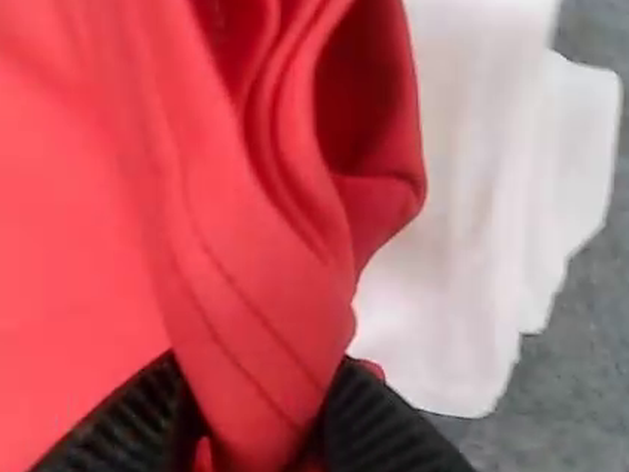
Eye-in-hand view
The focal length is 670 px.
line length pixel <498, 125> to pixel <561, 20> (m): 0.047
estimated 3D distance, pixel <595, 155> to pixel <555, 164> (m): 0.012
nearest to cam (pixel <555, 164>|pixel <503, 419>): pixel <555, 164>
pixel <595, 155> camera depth (m): 0.207
